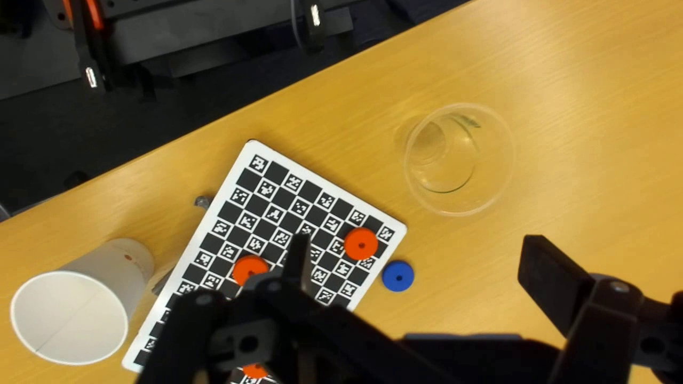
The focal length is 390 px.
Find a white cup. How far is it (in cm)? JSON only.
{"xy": [74, 304], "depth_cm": 38.0}
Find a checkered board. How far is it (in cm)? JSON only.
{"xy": [276, 201], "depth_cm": 40.8}
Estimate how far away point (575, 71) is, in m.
0.418
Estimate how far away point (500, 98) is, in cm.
41.8
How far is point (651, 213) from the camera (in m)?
0.473
